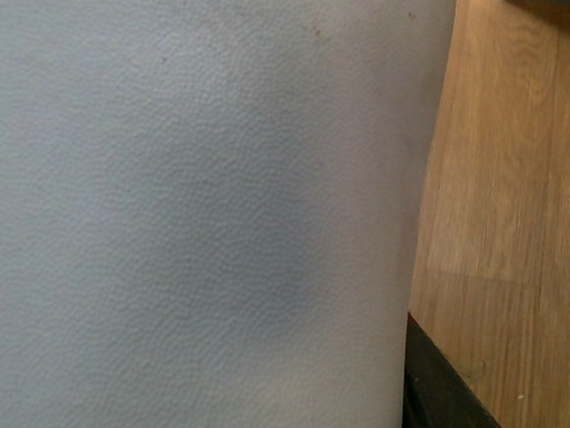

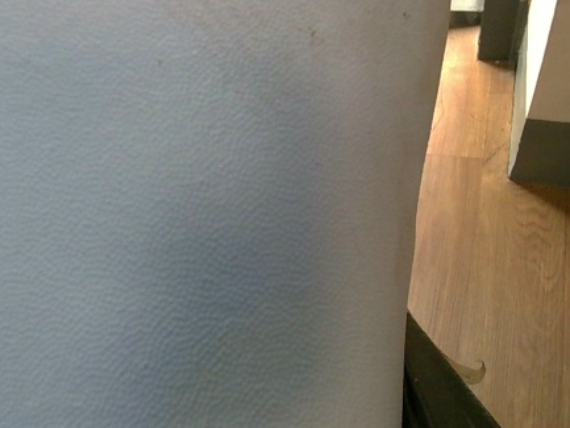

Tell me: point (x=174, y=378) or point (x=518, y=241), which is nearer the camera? point (x=174, y=378)
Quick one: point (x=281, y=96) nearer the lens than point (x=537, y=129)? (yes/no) Yes
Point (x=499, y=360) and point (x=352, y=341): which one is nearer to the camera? point (x=352, y=341)
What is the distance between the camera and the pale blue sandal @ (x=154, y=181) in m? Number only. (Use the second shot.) 0.060
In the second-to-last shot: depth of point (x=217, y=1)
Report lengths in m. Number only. 0.061
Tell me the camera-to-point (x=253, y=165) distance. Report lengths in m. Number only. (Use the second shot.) 0.061
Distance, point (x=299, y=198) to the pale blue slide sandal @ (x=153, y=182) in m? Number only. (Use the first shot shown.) 0.017
